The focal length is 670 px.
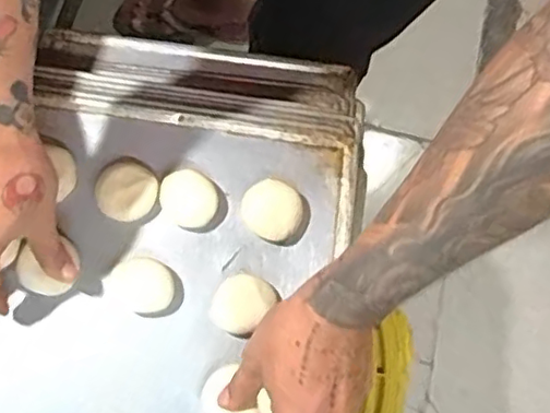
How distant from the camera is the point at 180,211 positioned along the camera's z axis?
1.851ft

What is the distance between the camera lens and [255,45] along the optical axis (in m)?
0.77

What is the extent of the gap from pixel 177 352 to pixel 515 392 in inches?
34.72

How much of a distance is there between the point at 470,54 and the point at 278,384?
3.510ft

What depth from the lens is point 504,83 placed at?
35.6 centimetres

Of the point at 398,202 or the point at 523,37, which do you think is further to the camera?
the point at 398,202

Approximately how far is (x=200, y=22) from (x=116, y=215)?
81.1 cm

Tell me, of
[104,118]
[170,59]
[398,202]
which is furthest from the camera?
[170,59]

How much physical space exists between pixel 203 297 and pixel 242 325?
45mm

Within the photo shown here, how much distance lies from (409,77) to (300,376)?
100.2 cm

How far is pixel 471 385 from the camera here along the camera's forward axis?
4.017 ft

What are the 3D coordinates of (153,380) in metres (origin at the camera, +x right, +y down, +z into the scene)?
(-0.099, 0.141, 0.535)

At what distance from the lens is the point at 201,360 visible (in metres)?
0.55

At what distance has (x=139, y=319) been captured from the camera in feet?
1.77

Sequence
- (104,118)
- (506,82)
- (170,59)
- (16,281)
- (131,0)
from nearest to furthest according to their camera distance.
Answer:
(506,82)
(16,281)
(104,118)
(170,59)
(131,0)

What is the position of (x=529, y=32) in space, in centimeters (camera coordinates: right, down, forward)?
(12.7, -8.8, 35.6)

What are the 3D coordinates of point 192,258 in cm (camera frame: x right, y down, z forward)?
(-7.1, 4.4, 56.4)

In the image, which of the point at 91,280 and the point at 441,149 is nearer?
the point at 441,149

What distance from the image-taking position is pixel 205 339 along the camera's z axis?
0.55 meters

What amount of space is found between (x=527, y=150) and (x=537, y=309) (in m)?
1.01

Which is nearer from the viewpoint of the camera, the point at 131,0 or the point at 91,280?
the point at 91,280

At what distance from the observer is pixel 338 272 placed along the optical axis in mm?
423

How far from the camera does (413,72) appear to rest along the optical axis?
4.437 feet
